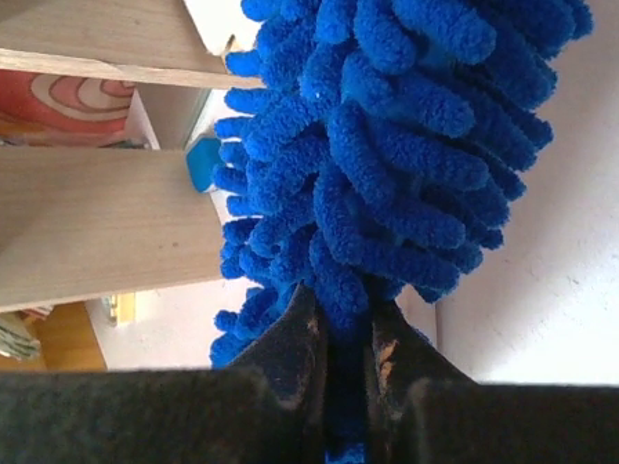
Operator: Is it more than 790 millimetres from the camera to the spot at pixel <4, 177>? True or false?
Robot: false
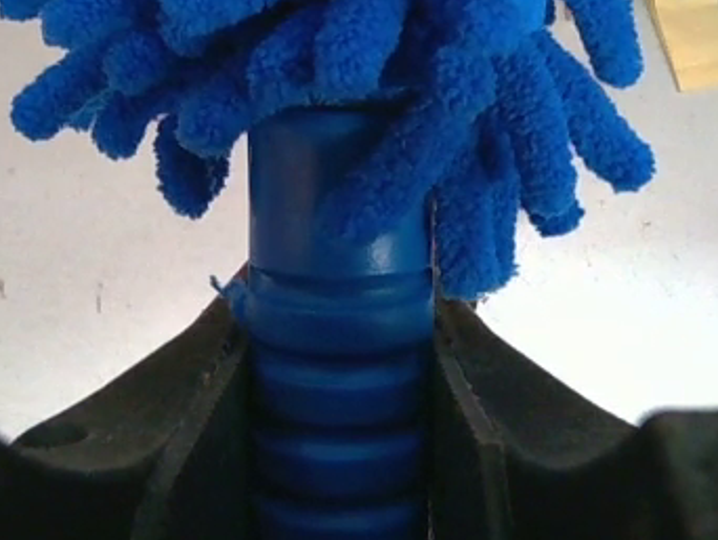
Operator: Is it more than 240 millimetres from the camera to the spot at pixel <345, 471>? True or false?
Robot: false
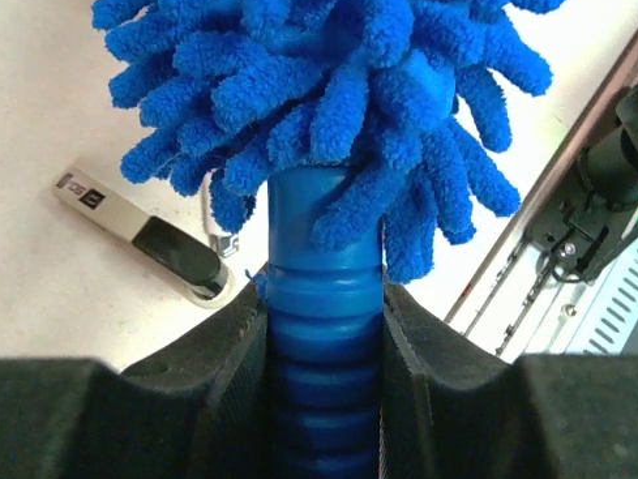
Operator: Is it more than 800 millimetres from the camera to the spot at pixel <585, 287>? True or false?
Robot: false
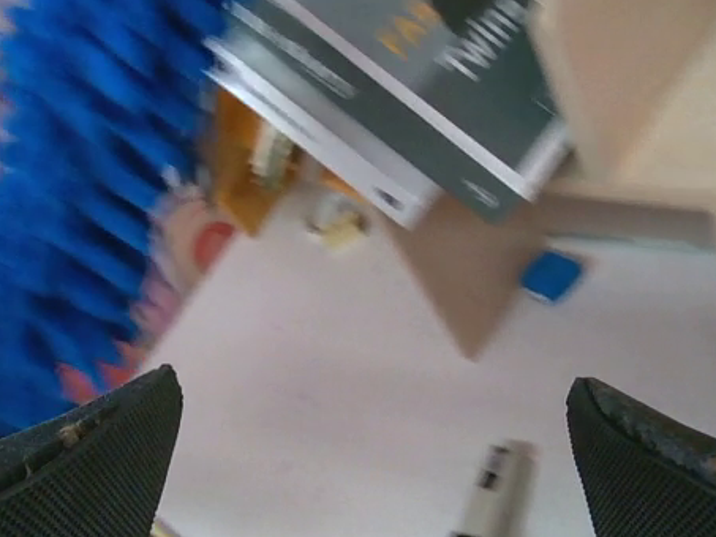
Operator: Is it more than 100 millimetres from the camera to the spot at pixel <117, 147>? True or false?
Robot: true
